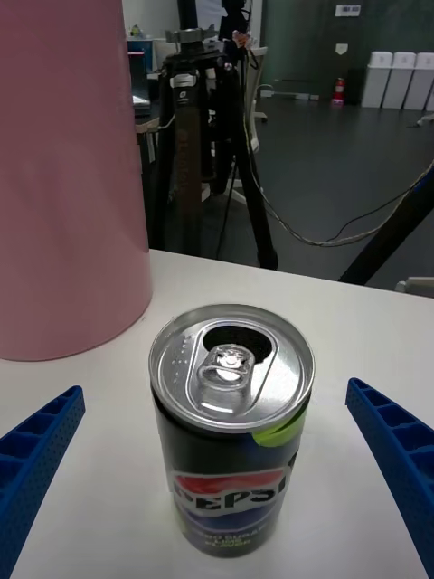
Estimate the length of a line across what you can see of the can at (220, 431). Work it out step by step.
True span: about 4.6 cm
Edges: (161, 441), (304, 417)
Span in pixels = sqrt((304 - 161)^2 + (441 - 417)^2) = 145 px
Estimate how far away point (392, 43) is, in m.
5.190
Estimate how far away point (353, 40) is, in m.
5.394
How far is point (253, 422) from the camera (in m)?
0.094
